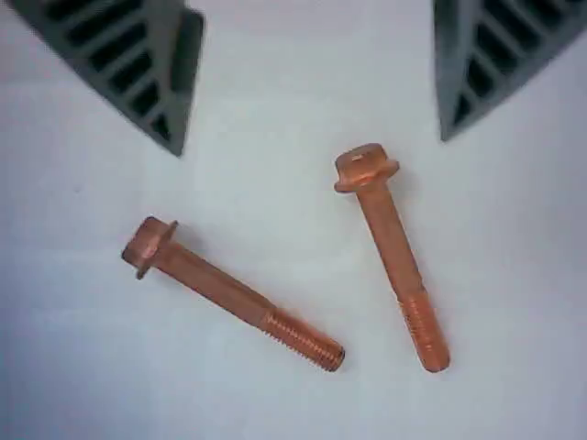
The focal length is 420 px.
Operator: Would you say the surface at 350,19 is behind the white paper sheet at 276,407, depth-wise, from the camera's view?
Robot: yes
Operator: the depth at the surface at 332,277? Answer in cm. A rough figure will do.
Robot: roughly 27 centimetres
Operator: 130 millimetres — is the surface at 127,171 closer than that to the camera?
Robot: no
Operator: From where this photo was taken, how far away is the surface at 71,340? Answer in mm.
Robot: roughly 258 millimetres
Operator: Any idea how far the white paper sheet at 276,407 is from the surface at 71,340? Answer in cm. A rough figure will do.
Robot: roughly 13 centimetres
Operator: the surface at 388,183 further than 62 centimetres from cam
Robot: no
